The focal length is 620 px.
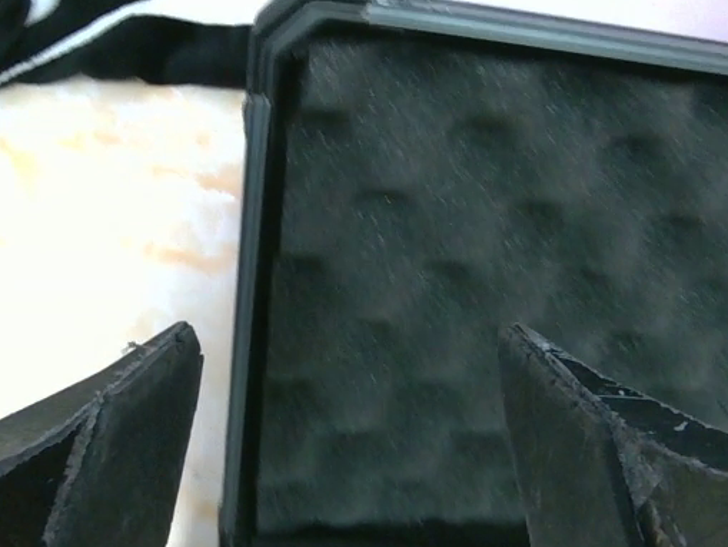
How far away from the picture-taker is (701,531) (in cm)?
6.3

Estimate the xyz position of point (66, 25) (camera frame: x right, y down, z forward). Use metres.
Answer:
(-0.174, -0.145, 0.352)

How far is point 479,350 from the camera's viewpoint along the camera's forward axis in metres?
0.226

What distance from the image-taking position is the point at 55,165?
34.6 cm

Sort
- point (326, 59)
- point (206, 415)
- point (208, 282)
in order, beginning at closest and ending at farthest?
point (326, 59) → point (206, 415) → point (208, 282)

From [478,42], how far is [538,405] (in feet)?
0.327

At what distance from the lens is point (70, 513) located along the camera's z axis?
0.078 metres

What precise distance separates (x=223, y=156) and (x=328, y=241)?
0.662 ft

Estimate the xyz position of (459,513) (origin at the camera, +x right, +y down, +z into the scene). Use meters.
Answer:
(0.040, 0.099, 0.259)

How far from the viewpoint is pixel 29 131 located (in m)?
0.351

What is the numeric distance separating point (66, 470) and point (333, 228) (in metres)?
0.123

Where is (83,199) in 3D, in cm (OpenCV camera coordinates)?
(-15.8, -4.2, 34.2)

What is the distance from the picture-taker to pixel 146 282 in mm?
332

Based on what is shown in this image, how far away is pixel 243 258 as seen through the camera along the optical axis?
0.190 metres

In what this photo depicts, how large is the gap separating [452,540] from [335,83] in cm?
19.3

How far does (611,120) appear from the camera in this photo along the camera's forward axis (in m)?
0.186

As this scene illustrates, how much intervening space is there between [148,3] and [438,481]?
0.313 meters

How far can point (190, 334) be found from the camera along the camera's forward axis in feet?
0.448

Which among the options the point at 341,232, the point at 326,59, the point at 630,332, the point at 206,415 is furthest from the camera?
the point at 206,415

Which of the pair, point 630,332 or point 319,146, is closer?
point 319,146

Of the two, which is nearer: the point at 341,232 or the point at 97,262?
the point at 341,232

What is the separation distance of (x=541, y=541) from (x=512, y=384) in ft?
0.103

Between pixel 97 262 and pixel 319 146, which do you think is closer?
pixel 319 146
